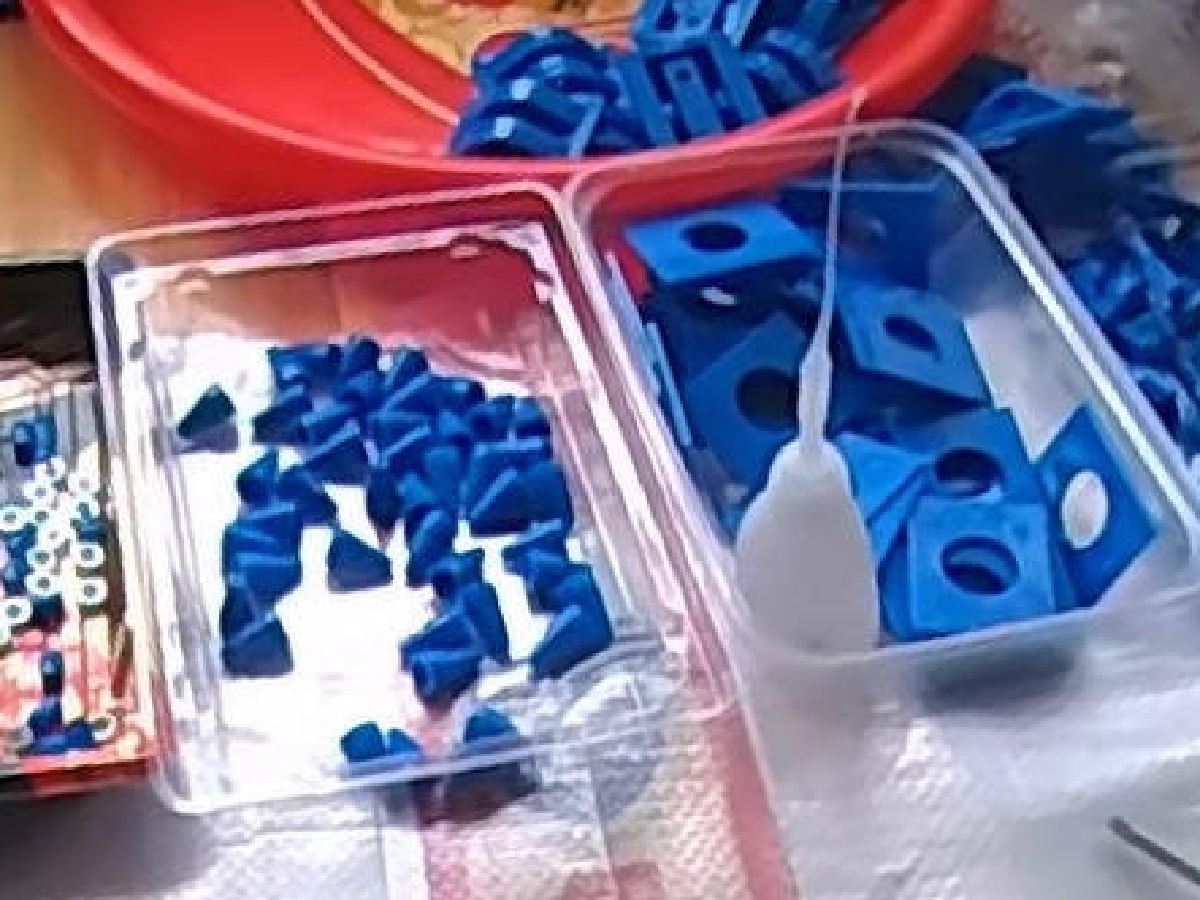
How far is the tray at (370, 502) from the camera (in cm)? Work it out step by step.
Edges: (366, 201), (455, 775)
True size ≈ 13.7 cm
Size in the image = √((455 - 366)² + (775 - 201)²) = 581 px
Focal length ≈ 1940 px
Depth = focal length × true size / size in the image = 1940 × 13.7 / 581 = 45.7 cm
